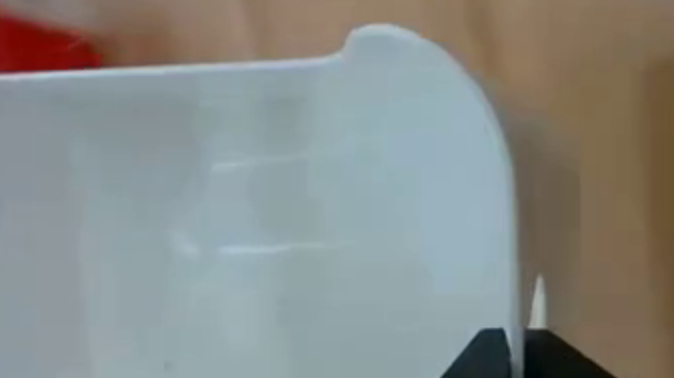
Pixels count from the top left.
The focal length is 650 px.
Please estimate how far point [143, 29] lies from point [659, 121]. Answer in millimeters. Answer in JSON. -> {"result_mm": 268}
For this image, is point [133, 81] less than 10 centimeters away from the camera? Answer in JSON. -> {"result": false}
